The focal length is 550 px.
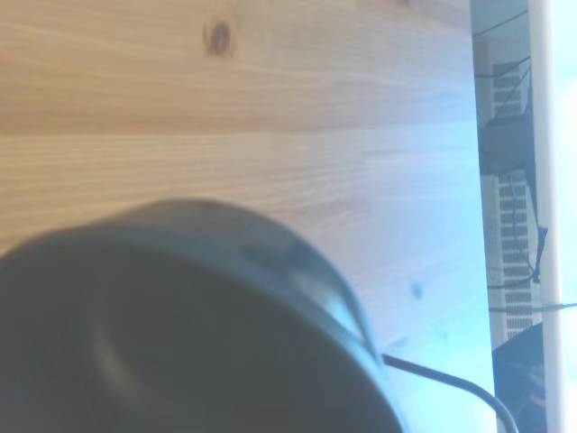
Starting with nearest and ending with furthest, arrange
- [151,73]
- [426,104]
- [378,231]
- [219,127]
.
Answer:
[151,73] → [219,127] → [378,231] → [426,104]

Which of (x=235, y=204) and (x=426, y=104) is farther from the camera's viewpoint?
(x=426, y=104)

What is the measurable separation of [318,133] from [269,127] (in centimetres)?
4.5

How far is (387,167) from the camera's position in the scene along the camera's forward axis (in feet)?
1.35

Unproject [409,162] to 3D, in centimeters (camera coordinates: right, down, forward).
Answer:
(9.6, -4.4, 43.4)

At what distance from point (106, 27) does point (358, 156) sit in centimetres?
19.3

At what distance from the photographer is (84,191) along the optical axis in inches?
9.46

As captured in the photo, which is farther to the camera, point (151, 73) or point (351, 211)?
point (351, 211)

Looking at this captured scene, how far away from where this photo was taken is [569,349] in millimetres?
758

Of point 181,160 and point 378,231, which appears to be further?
point 378,231

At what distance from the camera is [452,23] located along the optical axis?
1.596ft

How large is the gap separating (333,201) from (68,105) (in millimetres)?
181

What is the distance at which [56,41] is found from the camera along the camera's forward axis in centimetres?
23.3

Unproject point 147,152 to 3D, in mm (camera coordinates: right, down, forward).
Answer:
(-66, -32, 263)

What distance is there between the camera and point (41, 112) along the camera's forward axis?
0.23 m

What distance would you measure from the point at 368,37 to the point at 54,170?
25.0 centimetres

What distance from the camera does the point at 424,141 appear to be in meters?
0.45

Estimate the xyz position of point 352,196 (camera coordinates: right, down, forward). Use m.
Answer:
(0.045, -0.016, 0.380)

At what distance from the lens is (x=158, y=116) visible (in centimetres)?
26.8

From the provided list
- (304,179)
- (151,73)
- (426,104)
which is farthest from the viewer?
(426,104)

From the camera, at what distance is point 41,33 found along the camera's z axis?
0.748ft

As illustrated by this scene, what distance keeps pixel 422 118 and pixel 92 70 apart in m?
0.28

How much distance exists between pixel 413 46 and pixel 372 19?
0.06 metres
